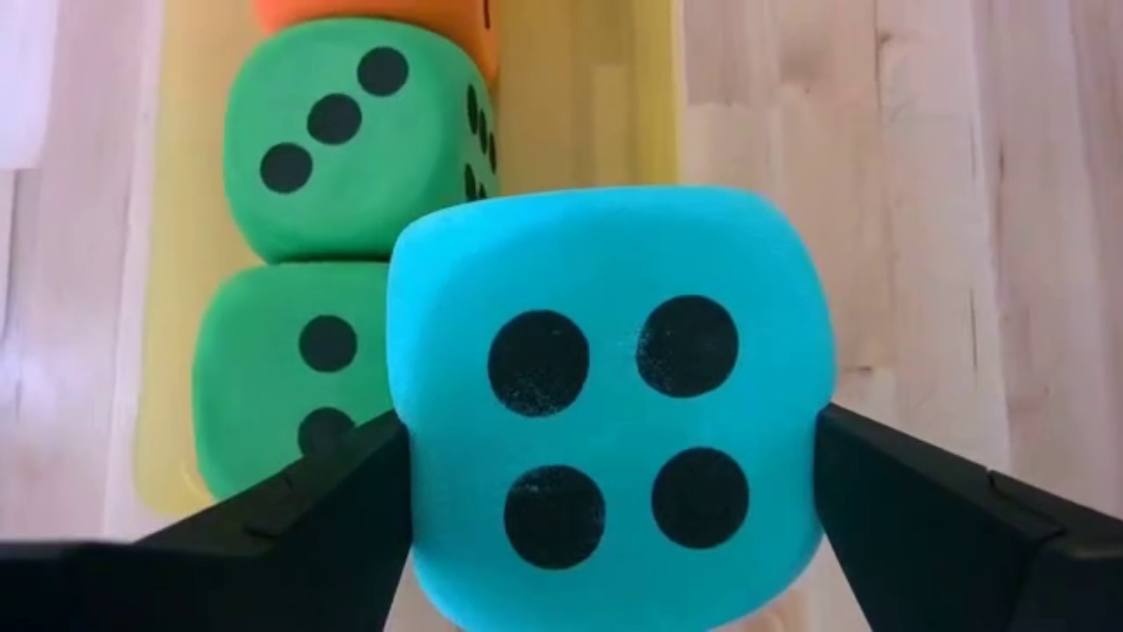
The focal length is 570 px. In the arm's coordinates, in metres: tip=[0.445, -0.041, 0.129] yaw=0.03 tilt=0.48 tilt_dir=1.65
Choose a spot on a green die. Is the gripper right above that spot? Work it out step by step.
Green die: pixel (360, 116)
Where the gripper would land: (619, 419)
Gap right in the image ~ -0.075 m
Gap up in the image ~ 0.091 m
Image right, in the arm's axes = (cos(yaw), sin(yaw)) = (cos(0.03), sin(0.03)) = (1.000, 0.030)
Image up, in the arm's axes = (-sin(yaw), cos(yaw)) = (-0.030, 1.000)
Move = gap right * image right + gap up * image up = -0.075 * (1.000, 0.030) + 0.091 * (-0.030, 1.000) = (-0.078, 0.089) m
New position = tip + move = (0.445, -0.041) + (-0.078, 0.089) = (0.367, 0.048) m
Distance to move = sqrt((-0.078)**2 + 0.089**2) = 0.118 m
Lined up (within 0.02 m)? 0.118 >= 0.02, so no
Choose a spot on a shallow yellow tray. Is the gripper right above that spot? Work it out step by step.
Shallow yellow tray: pixel (586, 85)
Where the gripper would land: (619, 419)
Gap right in the image ~ -0.005 m
Gap up in the image ~ 0.148 m
Image right, in the arm's axes = (cos(yaw), sin(yaw)) = (cos(0.03), sin(0.03)) = (1.000, 0.030)
Image up, in the arm's axes = (-sin(yaw), cos(yaw)) = (-0.030, 1.000)
Move = gap right * image right + gap up * image up = -0.005 * (1.000, 0.030) + 0.148 * (-0.030, 1.000) = (-0.009, 0.148) m
New position = tip + move = (0.445, -0.041) + (-0.009, 0.148) = (0.436, 0.107) m
Distance to move = sqrt((-0.009)**2 + 0.148**2) = 0.148 m
Lined up (within 0.02 m)? 0.148 >= 0.02, so no
